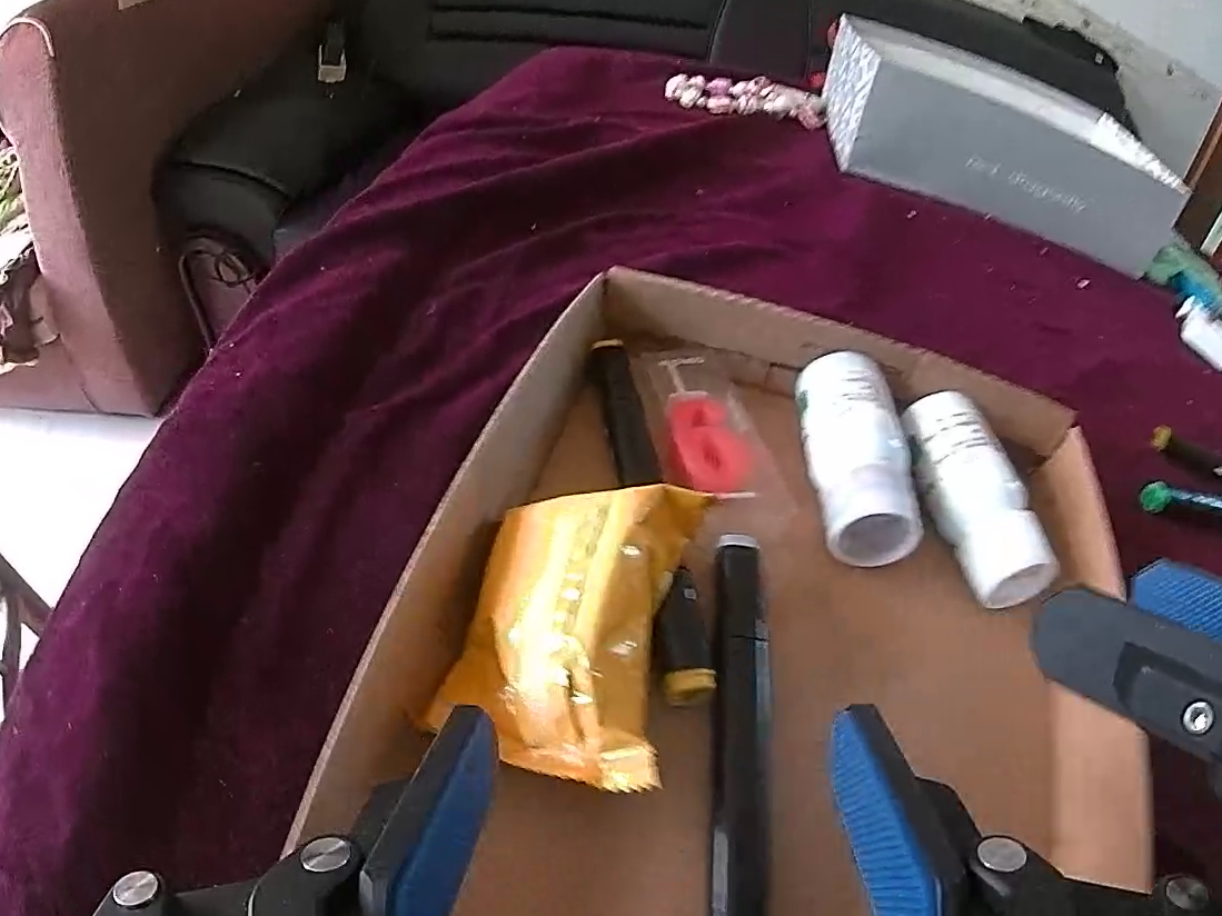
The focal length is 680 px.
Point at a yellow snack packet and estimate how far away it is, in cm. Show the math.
Pixel: (577, 576)
Edge pixels: (537, 771), (589, 493)
Apparent size = √((589 − 537)² + (771 − 493)²) = 283 px
Real size ≈ 6.8 cm
Depth = focal length × real size / apparent size = 680 × 6.8 / 283 = 16.3 cm
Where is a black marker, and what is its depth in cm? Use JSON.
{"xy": [744, 671], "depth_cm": 17.2}
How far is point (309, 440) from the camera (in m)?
0.21
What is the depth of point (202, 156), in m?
0.81
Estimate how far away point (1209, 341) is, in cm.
37.8
